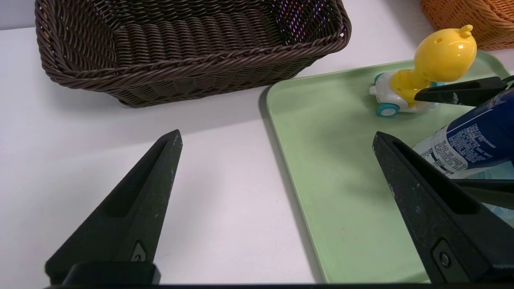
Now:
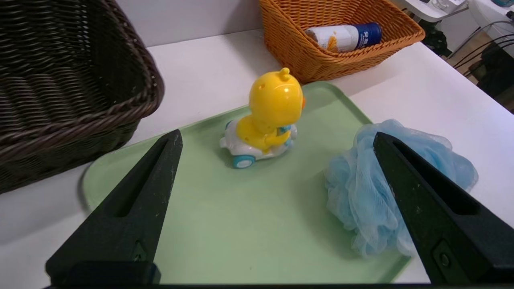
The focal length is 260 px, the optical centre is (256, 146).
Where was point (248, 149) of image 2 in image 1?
[397, 98]
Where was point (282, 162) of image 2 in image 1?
[420, 119]
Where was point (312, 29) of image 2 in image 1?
out of view
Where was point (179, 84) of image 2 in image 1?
hidden
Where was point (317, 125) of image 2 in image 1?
hidden
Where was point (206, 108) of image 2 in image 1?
[356, 60]
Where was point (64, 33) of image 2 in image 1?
out of view
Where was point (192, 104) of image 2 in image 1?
[345, 54]
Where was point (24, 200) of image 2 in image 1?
[227, 102]
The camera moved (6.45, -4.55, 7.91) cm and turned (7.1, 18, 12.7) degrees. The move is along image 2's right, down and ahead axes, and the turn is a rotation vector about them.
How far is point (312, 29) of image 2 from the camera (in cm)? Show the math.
Same point in image 1: out of view, so can't triangulate
Depth by eye ~ 42.6 cm
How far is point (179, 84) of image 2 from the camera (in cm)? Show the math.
Same point in image 1: hidden, so can't triangulate
Depth by eye ~ 36.5 cm
